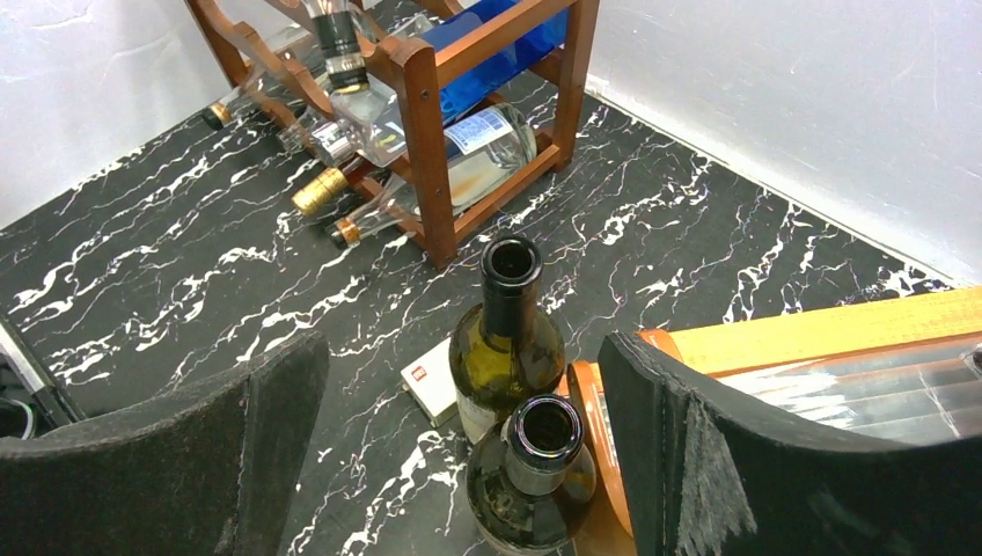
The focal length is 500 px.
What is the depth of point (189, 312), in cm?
54.4
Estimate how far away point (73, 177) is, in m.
0.644
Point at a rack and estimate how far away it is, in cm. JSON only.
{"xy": [413, 68], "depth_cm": 34.6}
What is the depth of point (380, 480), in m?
0.455
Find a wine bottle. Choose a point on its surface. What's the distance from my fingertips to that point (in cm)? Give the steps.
Where the fingertips would meet: at (465, 342), depth ≈ 14.9 cm
Wine bottle: at (529, 462), depth ≈ 18.9 cm
Forward = object depth - fingertip depth = 18.9 - 14.9 = 4.0 cm
Right of the fingertips ≈ 2.2 cm
Down from the fingertips ≈ 5.0 cm
Distance = sqrt(forward^2 + right^2 + down^2) = sqrt(4.0^2 + 2.2^2 + 5.0^2) = 6.8 cm
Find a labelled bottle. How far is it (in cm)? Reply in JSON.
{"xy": [506, 341], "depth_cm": 27.0}
